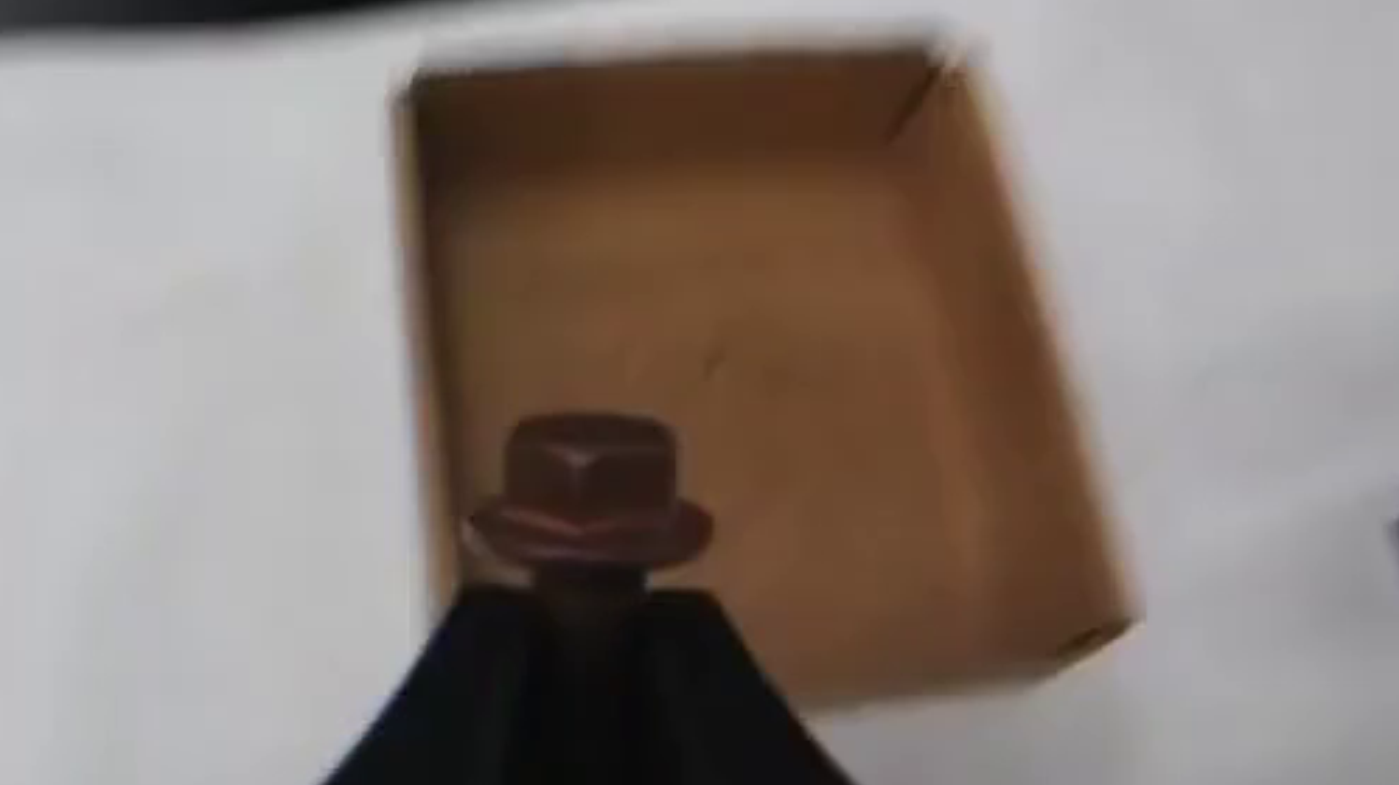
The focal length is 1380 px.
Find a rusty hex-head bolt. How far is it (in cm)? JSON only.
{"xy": [584, 500], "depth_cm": 10.2}
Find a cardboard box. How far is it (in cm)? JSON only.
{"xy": [761, 253], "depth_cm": 34.6}
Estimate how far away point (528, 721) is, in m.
0.107
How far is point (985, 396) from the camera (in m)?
0.337
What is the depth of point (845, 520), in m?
0.321
